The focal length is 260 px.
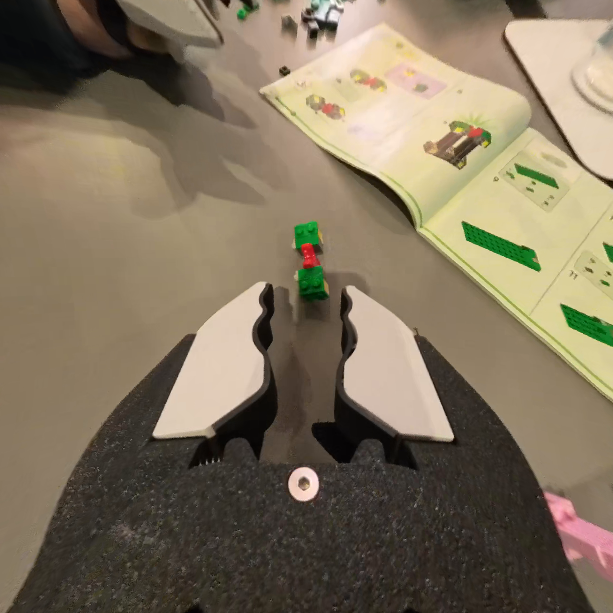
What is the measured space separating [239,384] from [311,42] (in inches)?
13.71

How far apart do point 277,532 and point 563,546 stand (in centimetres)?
19.0

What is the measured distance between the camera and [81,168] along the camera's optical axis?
0.195 m

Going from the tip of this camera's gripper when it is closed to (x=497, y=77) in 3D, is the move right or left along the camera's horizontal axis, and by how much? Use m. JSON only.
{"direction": "right", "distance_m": 0.202}

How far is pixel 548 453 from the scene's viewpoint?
16.4 centimetres

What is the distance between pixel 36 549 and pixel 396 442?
19.0 centimetres

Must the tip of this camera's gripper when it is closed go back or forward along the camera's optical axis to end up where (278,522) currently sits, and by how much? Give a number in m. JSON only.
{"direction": "back", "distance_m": 0.099}

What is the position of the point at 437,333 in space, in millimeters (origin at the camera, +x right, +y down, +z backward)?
(93, 19, -182)

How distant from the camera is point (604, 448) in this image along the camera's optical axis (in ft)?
0.552

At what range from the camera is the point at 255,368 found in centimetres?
7.9

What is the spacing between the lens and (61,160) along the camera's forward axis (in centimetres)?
19.6

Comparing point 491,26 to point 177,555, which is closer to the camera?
point 177,555

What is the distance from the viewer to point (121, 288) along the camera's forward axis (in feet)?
0.562

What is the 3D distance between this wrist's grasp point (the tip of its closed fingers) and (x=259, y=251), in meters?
0.065

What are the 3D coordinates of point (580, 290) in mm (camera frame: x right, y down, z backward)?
(213, -12, -200)

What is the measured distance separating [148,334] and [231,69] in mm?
254

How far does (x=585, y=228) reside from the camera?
22.0 centimetres

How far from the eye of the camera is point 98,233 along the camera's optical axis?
18.1cm

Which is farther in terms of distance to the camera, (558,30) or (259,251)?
(558,30)

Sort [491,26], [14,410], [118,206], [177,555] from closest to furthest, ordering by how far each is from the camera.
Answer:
[177,555], [14,410], [118,206], [491,26]

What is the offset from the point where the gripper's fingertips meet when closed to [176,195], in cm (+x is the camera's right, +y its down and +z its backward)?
(-10.0, -7.5, -5.3)

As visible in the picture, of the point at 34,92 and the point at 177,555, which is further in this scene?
the point at 34,92

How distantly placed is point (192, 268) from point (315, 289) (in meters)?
0.089

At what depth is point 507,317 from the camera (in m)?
0.191

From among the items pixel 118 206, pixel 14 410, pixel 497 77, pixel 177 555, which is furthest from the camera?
pixel 497 77

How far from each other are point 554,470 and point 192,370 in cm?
22.4

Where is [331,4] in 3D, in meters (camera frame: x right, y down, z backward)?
(0.027, -0.326, -0.278)
